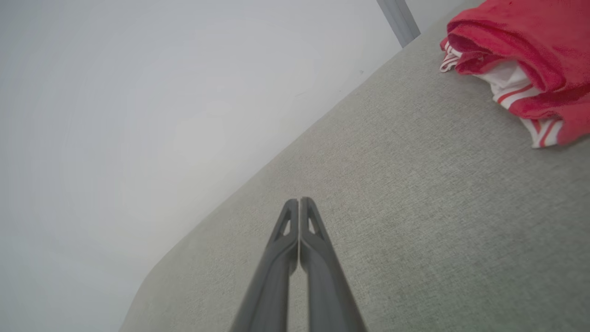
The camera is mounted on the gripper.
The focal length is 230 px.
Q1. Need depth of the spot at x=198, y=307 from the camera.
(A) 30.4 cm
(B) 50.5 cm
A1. A

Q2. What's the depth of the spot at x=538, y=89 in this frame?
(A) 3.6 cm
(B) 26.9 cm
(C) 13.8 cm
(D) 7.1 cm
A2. C

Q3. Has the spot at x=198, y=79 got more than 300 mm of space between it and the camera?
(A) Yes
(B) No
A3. A

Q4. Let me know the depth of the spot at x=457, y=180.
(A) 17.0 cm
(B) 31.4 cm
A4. A

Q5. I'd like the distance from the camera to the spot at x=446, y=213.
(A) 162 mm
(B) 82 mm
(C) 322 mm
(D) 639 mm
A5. A

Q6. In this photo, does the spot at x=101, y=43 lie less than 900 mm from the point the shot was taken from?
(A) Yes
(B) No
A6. A

